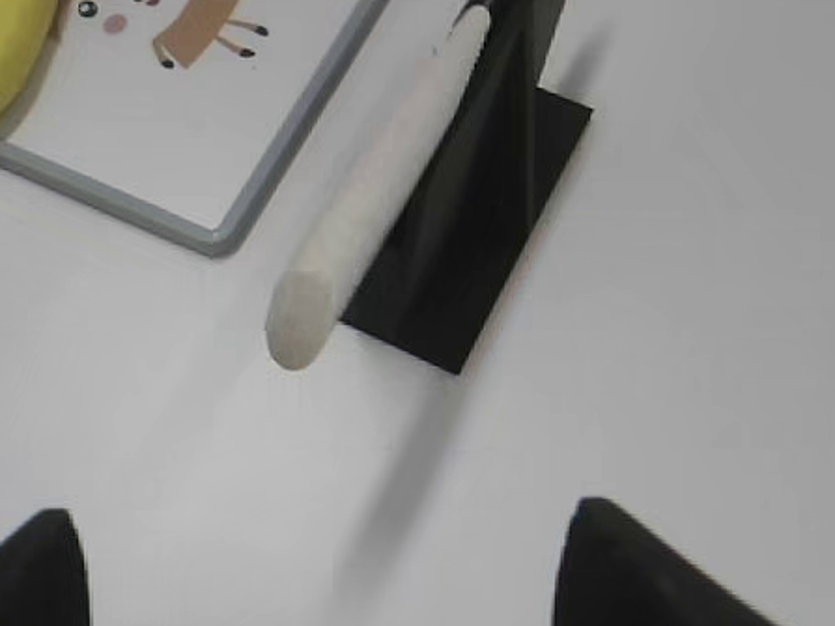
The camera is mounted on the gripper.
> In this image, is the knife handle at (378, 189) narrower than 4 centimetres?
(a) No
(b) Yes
(b)
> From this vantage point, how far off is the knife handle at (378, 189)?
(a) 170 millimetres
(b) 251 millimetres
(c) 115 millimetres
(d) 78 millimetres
(b)
